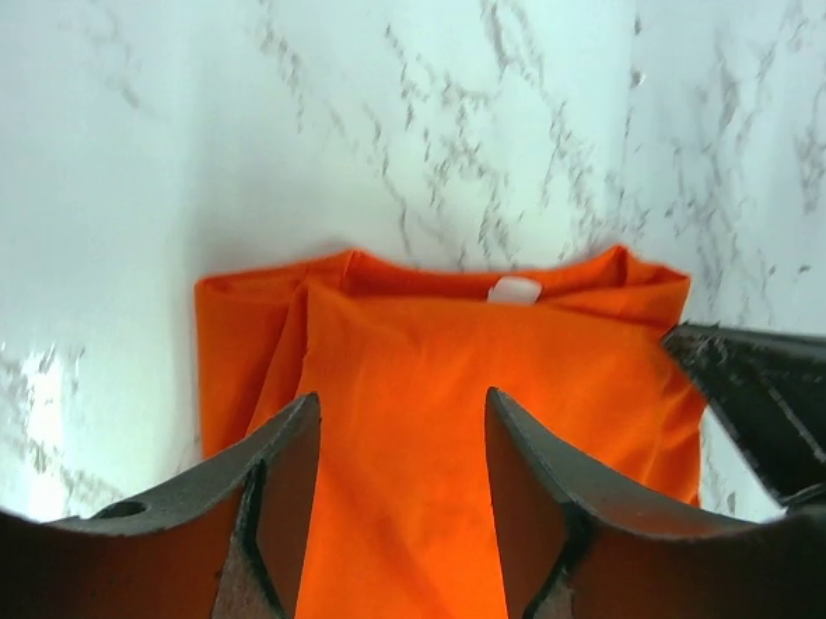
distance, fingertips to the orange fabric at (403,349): 0.045 m.
